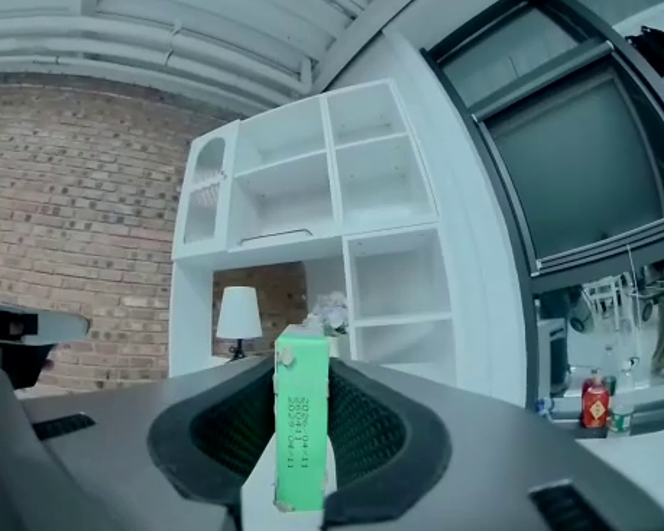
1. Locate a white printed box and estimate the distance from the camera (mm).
I don't see any white printed box in this image.
2. Check whether the distance from the camera to point (210, 65) is below 2300 millimeters.
Yes.
3. distance camera point (203, 265)
Tell me briefly.
I'd say 886 millimeters.
4. What distance separates the green box from the camera? Tell me briefly.
It's 85 millimeters away.
